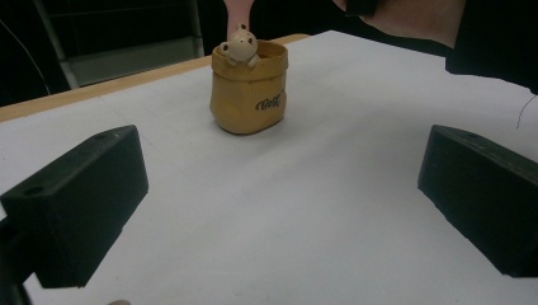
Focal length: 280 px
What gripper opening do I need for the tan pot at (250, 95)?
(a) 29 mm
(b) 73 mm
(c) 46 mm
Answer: (b)
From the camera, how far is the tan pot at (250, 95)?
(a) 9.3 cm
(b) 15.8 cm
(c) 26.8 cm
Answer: (c)
